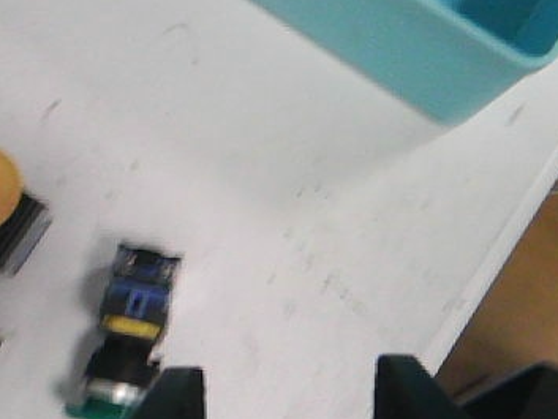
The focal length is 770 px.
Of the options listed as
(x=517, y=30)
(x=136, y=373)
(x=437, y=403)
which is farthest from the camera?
(x=517, y=30)

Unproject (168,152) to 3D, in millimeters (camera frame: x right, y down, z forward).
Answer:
(-55, -29, 389)

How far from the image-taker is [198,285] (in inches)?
14.90

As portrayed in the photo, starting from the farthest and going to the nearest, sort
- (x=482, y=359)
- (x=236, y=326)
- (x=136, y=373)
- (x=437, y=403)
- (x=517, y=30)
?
(x=482, y=359), (x=517, y=30), (x=236, y=326), (x=136, y=373), (x=437, y=403)

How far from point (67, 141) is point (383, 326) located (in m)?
0.18

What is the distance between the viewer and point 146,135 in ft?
1.28

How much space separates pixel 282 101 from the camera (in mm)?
401

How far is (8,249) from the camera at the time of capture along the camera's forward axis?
336mm

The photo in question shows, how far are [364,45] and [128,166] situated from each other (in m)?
0.13

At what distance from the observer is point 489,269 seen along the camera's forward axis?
39.7 centimetres

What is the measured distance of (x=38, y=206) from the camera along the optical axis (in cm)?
34.4

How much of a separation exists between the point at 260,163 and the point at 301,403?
0.12m

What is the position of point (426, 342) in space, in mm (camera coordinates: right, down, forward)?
(73, 65, 388)

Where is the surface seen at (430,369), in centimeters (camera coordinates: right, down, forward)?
(7.4, 7.8, 38.7)

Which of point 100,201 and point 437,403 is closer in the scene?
point 437,403

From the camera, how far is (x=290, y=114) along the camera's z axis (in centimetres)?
40.1

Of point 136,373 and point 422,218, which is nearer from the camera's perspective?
point 136,373

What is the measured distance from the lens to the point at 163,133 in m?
0.39

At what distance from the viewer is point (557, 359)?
1109 millimetres

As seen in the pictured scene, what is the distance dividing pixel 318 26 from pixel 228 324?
15.5 cm

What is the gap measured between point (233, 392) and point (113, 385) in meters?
0.08

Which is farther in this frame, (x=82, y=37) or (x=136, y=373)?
(x=82, y=37)

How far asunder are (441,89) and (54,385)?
0.23 meters
